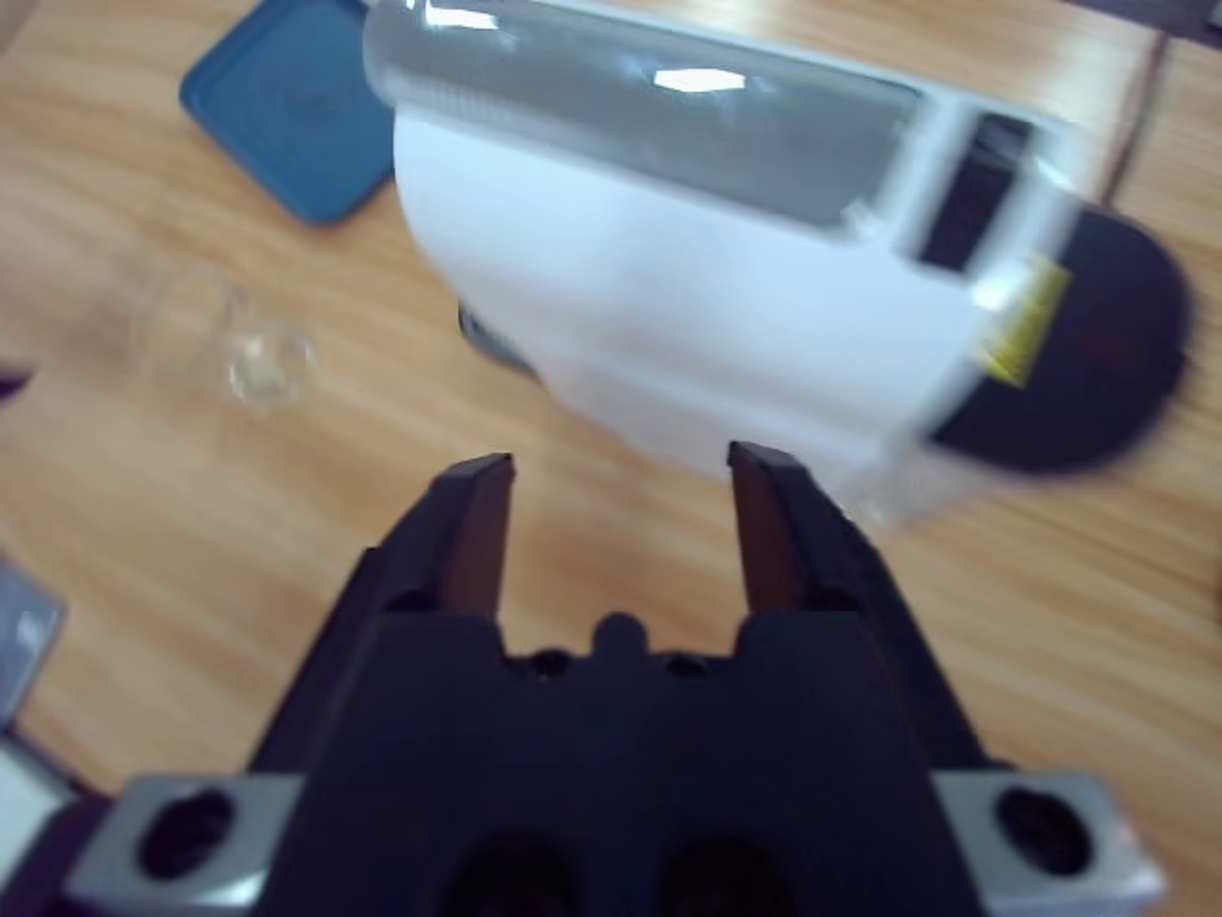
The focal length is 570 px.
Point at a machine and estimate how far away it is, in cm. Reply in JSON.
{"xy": [726, 287], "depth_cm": 16.3}
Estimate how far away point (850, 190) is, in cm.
14.4
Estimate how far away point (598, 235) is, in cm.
16.9
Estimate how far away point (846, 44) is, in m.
0.40
